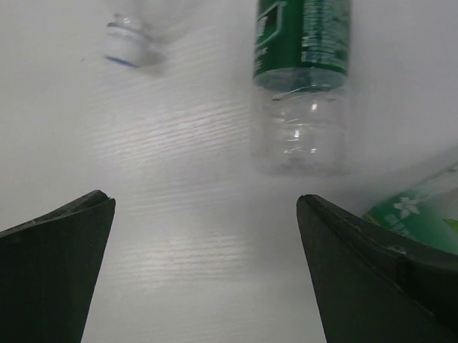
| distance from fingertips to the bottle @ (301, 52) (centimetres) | 10.5 |
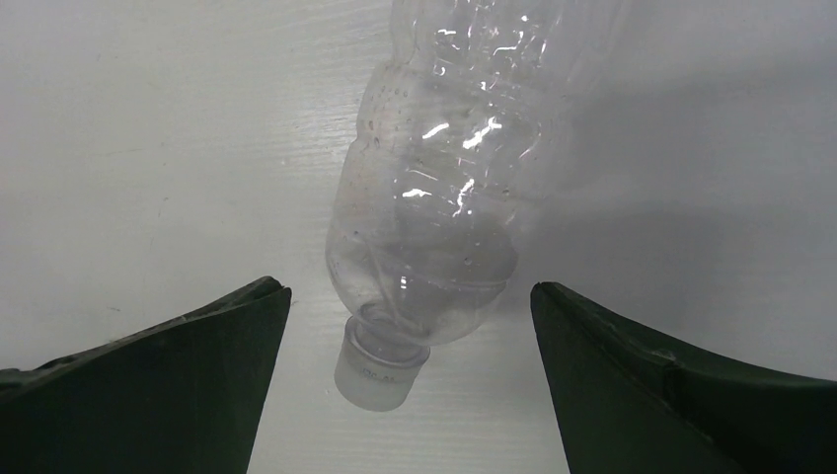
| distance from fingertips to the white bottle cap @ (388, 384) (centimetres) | 3.8 |
